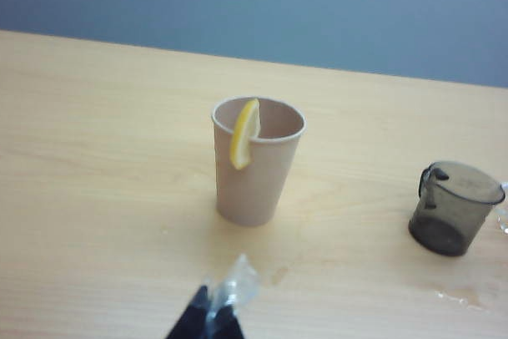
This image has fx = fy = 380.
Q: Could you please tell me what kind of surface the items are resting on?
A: A light wood-look tabletop
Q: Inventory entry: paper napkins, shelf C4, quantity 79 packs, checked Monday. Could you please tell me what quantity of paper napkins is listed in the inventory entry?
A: The entry lists 79 packs of paper napkins.
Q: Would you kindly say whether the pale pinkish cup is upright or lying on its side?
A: The pale pinkish cup is standing upright.
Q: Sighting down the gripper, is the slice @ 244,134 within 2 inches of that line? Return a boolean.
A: true
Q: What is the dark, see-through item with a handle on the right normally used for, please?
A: Holding or measuring liquids
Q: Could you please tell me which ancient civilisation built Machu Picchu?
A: Machu Picchu was built by the Inca civilisation in the fifteenth century.
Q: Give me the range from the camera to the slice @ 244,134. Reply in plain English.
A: 9.7 inches from the camera.
